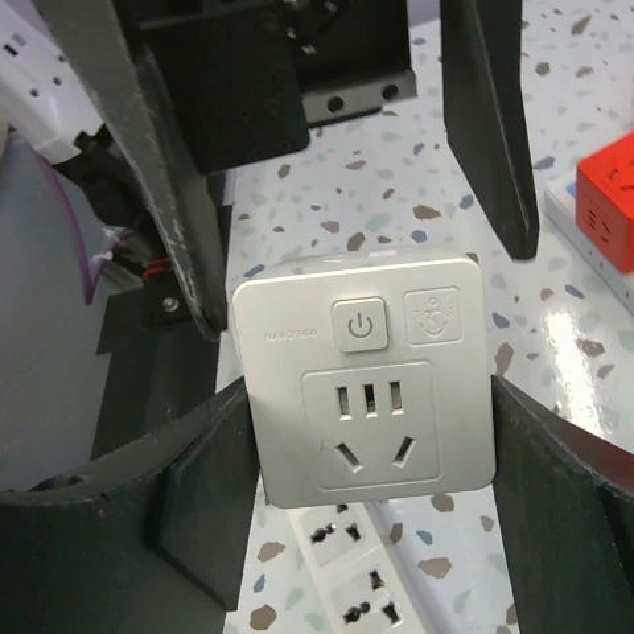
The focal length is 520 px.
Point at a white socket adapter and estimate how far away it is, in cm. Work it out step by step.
Position in the image: (363, 385)
Endpoints: (249, 388), (488, 364)
Apparent size = √((488 - 249)² + (388 - 364)²) = 240 px
Actual size ≈ 5.7 cm
Depth = focal length × actual size / apparent size = 520 × 5.7 / 240 = 12.3 cm
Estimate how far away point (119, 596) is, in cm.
6.6
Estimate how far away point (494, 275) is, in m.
0.409
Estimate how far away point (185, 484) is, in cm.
8.6
